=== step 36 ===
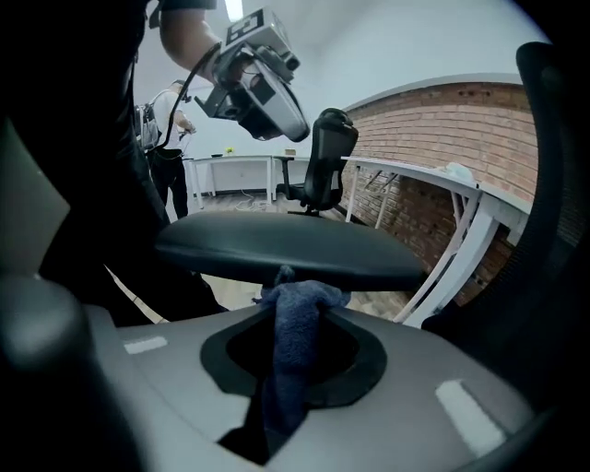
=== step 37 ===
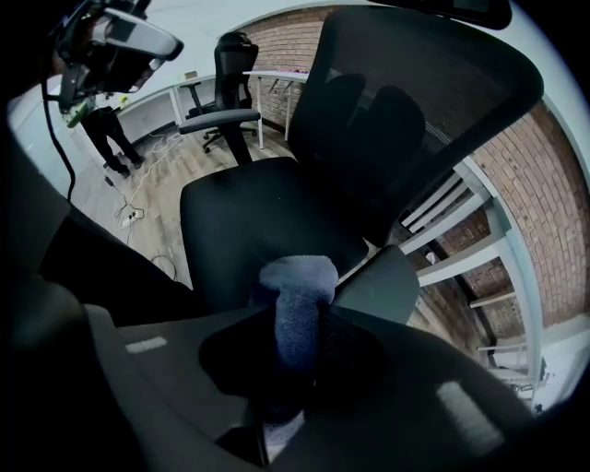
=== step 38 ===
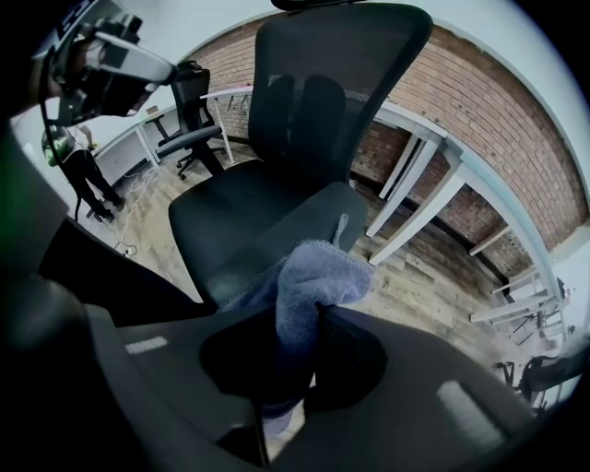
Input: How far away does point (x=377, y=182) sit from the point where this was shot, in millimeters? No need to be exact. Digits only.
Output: 1139
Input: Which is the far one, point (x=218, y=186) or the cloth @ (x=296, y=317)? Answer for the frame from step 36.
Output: point (x=218, y=186)
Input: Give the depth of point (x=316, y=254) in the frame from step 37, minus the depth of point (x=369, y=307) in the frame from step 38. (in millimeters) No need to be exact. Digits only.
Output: -354
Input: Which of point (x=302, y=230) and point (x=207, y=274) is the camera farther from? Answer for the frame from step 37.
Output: point (x=302, y=230)
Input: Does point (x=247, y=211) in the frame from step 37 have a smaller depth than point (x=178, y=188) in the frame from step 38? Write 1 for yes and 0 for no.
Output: 1
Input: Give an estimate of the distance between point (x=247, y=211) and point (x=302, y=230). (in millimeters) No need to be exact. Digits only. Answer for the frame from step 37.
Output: 159
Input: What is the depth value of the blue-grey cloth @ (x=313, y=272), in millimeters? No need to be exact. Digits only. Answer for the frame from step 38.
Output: 98
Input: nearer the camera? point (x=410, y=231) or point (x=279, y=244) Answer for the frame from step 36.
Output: point (x=279, y=244)
